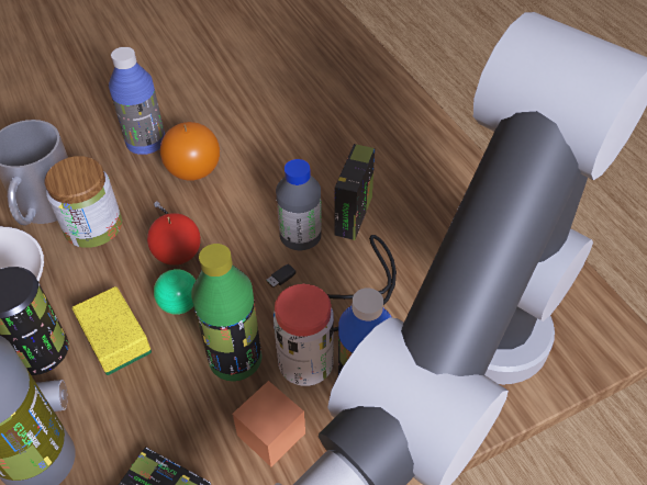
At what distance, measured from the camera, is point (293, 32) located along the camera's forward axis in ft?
4.048

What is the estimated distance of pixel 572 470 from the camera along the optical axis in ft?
5.008

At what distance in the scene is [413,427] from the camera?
507 mm

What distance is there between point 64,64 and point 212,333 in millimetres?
658

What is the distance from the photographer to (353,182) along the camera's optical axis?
88.4 centimetres

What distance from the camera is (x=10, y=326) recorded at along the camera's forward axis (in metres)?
0.743

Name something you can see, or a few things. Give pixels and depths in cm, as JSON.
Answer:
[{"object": "bottle", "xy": [226, 315], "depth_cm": 71.7}, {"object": "can", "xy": [22, 317], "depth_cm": 74.3}, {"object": "jar", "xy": [304, 334], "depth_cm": 72.9}, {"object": "plug", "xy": [281, 275], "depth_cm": 89.8}]

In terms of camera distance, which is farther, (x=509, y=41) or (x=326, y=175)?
(x=326, y=175)

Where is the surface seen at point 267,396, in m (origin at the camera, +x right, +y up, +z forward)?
(-0.057, -0.157, 0.747)

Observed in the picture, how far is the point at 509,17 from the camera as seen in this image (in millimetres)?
2559

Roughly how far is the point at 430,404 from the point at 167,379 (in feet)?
1.313

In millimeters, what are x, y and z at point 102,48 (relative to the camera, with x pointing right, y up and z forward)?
(-363, 318, 1211)

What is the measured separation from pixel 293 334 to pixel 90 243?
0.341 meters

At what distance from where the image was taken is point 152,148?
1.047m

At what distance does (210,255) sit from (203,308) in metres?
0.059

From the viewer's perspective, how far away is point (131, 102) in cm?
97.8

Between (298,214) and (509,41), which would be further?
(298,214)
